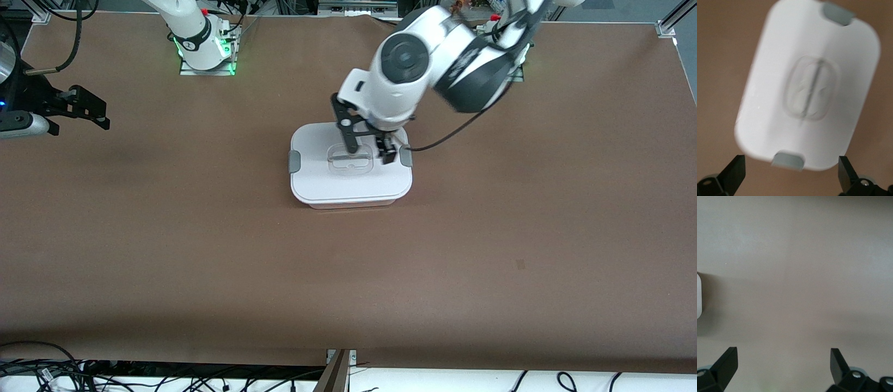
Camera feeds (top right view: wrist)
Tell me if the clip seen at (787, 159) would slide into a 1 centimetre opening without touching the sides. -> No.
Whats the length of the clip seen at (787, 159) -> 6.4 centimetres.
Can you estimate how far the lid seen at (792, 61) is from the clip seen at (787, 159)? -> 19.6 centimetres.
